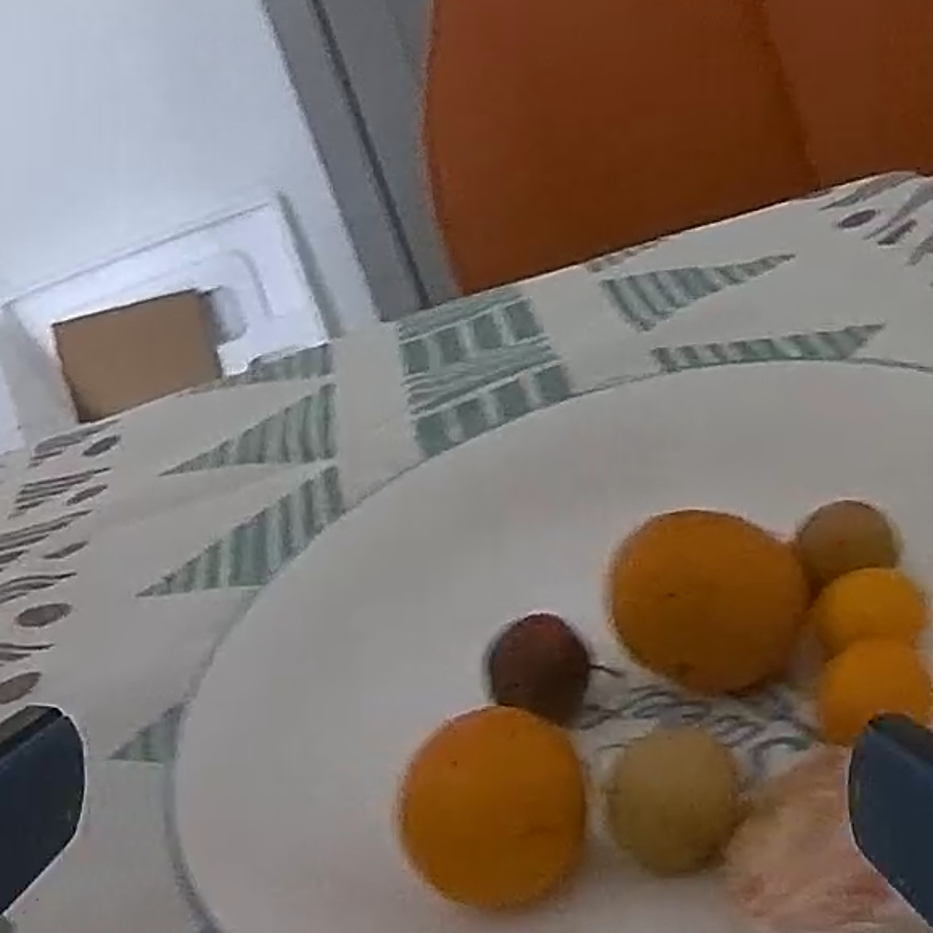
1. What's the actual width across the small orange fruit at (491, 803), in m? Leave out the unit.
0.035
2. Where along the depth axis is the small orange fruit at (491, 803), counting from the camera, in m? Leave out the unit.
0.213
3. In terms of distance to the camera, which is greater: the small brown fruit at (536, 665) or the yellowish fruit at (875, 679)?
small brown fruit
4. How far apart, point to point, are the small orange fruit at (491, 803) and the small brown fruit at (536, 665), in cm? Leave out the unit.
4.9
